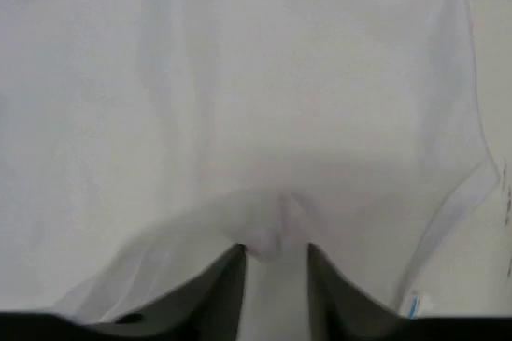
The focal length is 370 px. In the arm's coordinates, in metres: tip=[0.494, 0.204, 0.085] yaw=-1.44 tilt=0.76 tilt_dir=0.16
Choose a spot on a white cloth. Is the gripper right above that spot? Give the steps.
White cloth: at (150, 101)
Where the gripper would land: (283, 225)
Offset right in the image ≈ -0.074 m
Offset up in the image ≈ 0.070 m
Image right, in the arm's axes = (cos(yaw), sin(yaw)) = (cos(-1.44), sin(-1.44)) = (0.130, -0.991)
Image up, in the arm's axes = (-sin(yaw), cos(yaw)) = (0.991, 0.130)
Move = offset right × image right + offset up × image up = -0.074 × (0.130, -0.991) + 0.070 × (0.991, 0.130) = (0.060, 0.082) m
New position = tip + move = (0.494, 0.204) + (0.060, 0.082) = (0.554, 0.286) m
Distance to move = √(0.060² + 0.082²) = 0.102 m
Lined up (within 0.02 m)? 0.102 ≥ 0.02, so no
